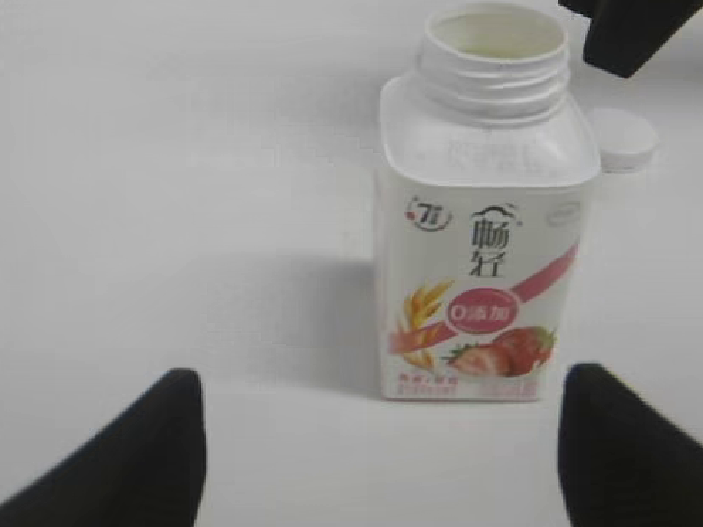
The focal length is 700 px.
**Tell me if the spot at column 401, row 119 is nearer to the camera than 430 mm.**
Yep

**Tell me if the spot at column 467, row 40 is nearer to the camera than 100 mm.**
Nope

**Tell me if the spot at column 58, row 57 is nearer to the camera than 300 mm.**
Nope

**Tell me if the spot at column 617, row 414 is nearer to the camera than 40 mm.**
Nope

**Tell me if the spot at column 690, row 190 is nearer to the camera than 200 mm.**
Nope

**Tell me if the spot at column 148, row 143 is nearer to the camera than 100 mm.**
Nope

